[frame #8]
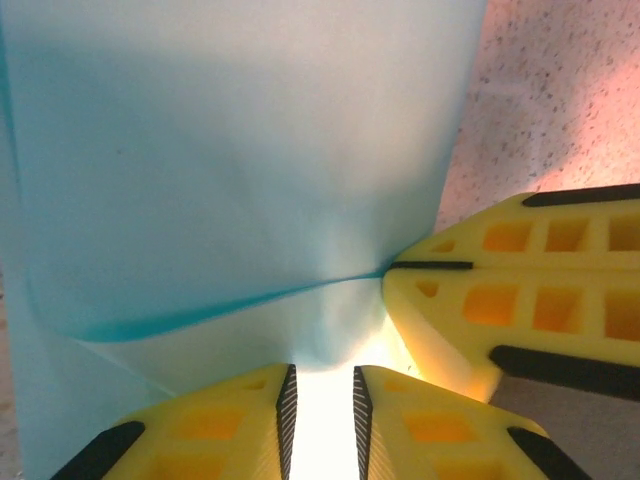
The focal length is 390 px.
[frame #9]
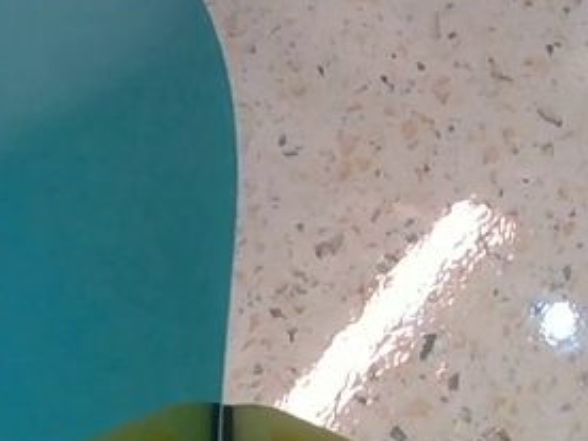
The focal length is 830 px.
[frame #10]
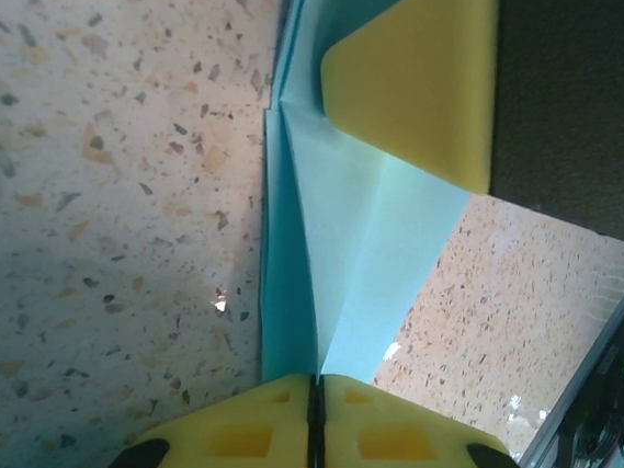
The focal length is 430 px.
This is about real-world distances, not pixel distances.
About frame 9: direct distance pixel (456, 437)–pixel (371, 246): 42 mm
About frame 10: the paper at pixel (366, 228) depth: 112 mm
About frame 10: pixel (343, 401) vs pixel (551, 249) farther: pixel (551, 249)
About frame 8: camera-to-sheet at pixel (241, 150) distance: 69 mm
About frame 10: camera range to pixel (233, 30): 77 mm
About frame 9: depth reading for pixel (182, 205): 153 mm
